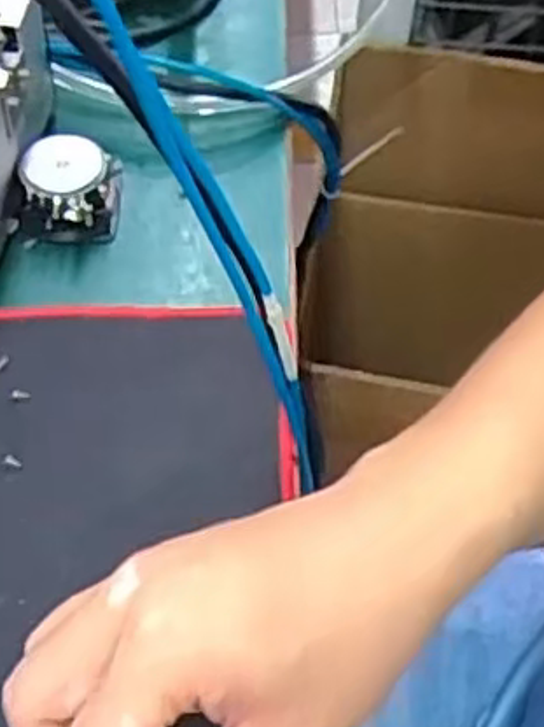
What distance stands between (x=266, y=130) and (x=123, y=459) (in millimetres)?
223

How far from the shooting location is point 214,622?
295 millimetres

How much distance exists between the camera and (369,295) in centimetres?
105.0

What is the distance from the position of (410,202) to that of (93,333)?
1.857 ft

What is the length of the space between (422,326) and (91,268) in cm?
58.7

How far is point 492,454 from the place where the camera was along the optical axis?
0.354 metres

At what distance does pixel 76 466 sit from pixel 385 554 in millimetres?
180

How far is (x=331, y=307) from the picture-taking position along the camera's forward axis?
105.9 centimetres

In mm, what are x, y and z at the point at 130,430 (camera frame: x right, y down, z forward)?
(-63, 30, 467)

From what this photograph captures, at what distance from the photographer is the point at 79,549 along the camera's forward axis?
430 millimetres

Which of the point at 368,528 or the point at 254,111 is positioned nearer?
the point at 368,528

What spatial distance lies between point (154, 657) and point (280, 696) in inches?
1.54

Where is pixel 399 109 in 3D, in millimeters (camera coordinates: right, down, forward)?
(104, -208, 922)

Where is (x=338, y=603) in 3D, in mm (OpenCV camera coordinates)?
(19, 70, 306)

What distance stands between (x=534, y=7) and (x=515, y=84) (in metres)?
0.089

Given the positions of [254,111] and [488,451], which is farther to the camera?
[254,111]

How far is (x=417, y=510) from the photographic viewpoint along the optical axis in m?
0.332

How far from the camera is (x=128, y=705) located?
291 mm

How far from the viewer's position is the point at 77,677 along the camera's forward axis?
311mm

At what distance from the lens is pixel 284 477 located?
18.16 inches
